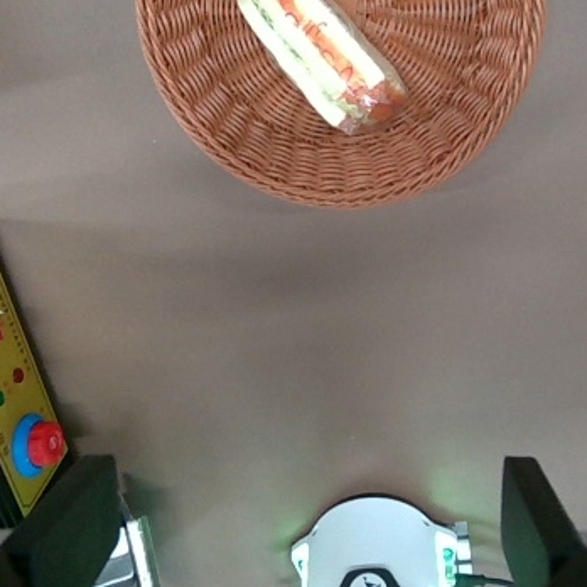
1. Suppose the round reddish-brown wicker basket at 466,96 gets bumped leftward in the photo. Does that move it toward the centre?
yes
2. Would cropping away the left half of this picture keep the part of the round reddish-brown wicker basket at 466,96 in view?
yes
